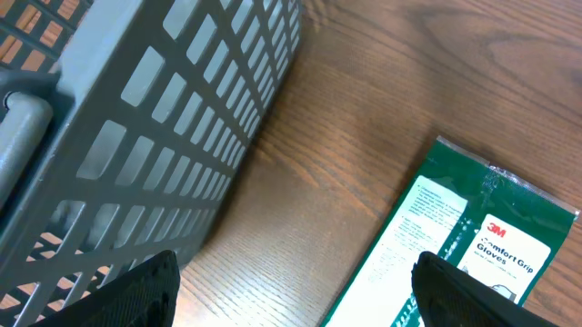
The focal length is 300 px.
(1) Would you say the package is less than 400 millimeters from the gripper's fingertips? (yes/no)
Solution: Yes
